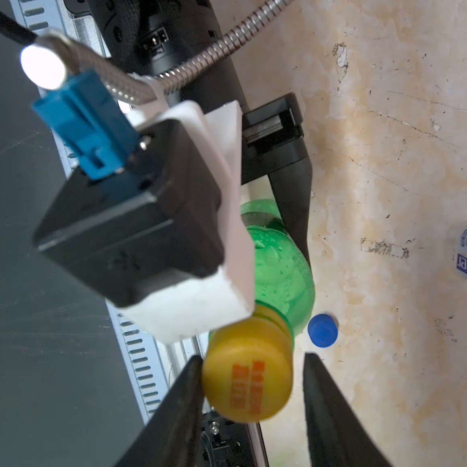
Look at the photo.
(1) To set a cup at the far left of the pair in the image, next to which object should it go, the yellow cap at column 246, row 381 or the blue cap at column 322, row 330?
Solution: the yellow cap
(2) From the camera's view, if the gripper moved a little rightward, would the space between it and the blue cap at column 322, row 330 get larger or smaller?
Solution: smaller
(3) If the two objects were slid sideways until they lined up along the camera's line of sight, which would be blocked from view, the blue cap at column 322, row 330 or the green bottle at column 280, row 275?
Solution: the blue cap
